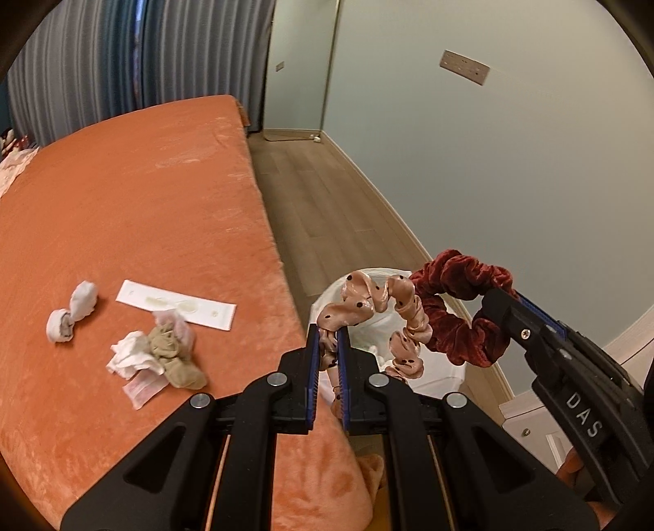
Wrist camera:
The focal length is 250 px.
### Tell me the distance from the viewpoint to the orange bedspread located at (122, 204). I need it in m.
About 0.448 m

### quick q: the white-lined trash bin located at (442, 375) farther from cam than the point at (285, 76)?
No

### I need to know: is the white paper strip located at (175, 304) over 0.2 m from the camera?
Yes

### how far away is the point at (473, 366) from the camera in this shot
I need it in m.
About 0.899 m

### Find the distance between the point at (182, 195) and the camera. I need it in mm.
About 499 mm

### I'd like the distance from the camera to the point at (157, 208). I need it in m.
About 0.459 m

